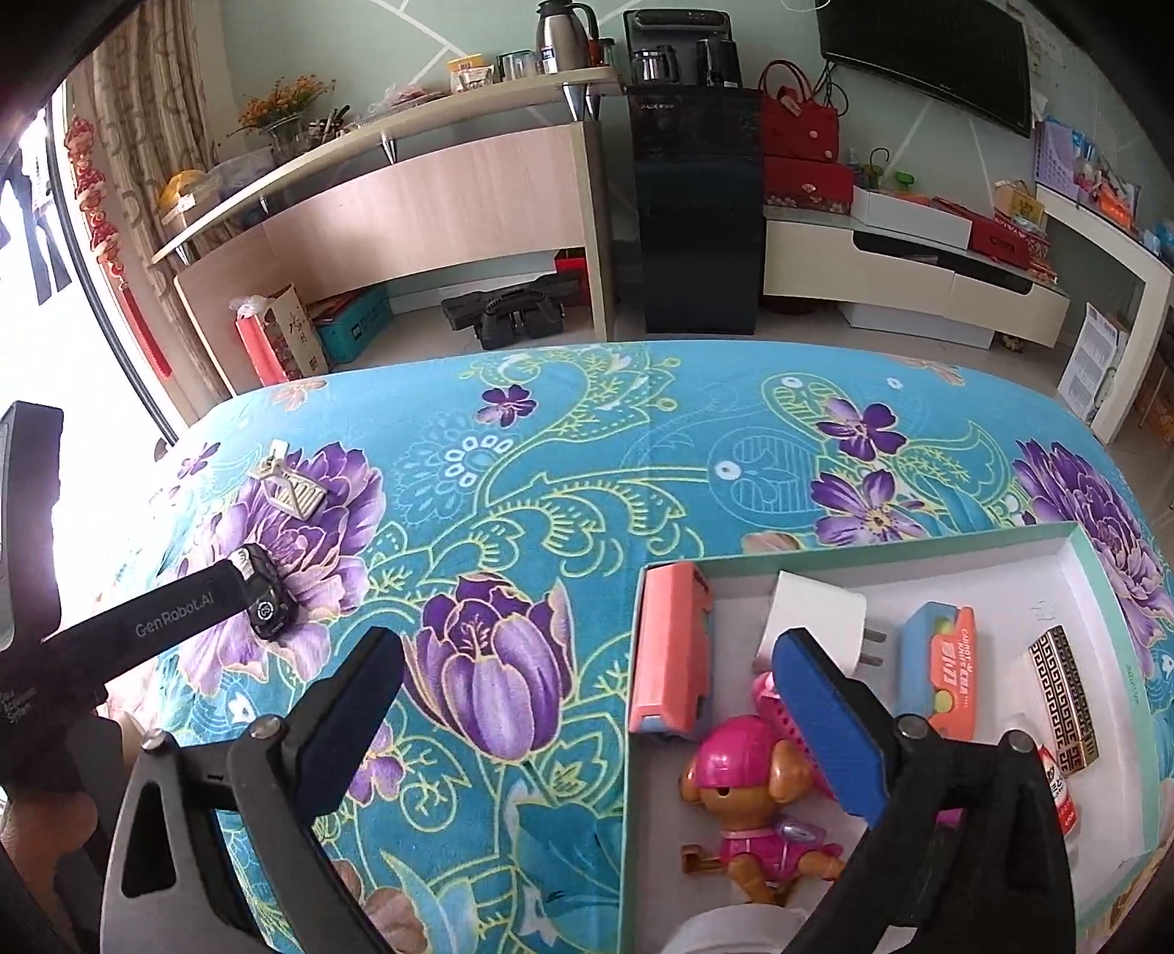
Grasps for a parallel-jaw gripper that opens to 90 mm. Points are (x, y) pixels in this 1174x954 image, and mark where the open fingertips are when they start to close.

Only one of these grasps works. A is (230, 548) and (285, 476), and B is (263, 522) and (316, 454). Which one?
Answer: B

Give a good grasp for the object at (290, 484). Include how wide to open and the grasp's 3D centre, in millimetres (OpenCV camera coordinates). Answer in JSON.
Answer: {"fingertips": [[264, 512], [310, 459]], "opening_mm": 55, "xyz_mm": [-222, -14, 281]}

